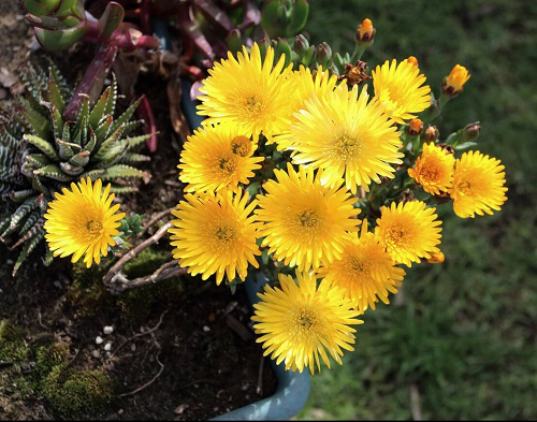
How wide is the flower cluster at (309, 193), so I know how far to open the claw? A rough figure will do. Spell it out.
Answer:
Twenty-three centimetres.
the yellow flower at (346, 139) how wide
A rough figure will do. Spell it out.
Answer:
Six centimetres.
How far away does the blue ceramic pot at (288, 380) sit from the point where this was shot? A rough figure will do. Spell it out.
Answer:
Fifty-six centimetres.
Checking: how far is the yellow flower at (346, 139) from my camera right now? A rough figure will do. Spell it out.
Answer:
Forty-seven centimetres.
